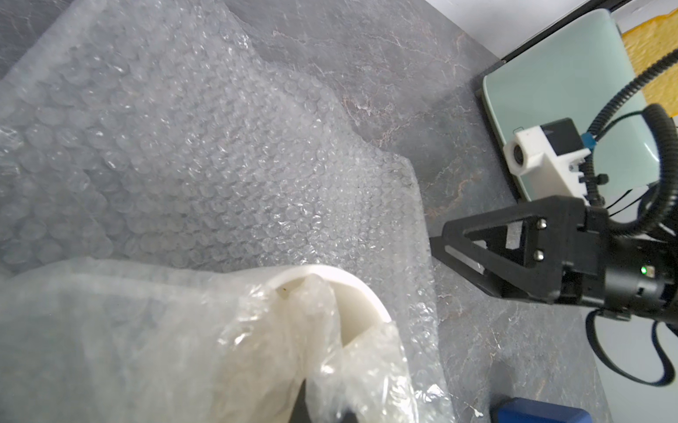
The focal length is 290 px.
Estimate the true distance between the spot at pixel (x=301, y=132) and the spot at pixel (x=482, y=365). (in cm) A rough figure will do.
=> 29 centimeters
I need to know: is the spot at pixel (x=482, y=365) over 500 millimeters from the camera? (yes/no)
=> No
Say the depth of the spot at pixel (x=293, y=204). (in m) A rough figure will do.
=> 0.20 meters
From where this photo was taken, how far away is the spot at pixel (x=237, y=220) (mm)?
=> 168 millimeters
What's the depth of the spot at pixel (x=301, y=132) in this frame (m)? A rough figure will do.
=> 0.22 meters
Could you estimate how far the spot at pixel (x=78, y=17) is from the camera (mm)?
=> 145 millimeters
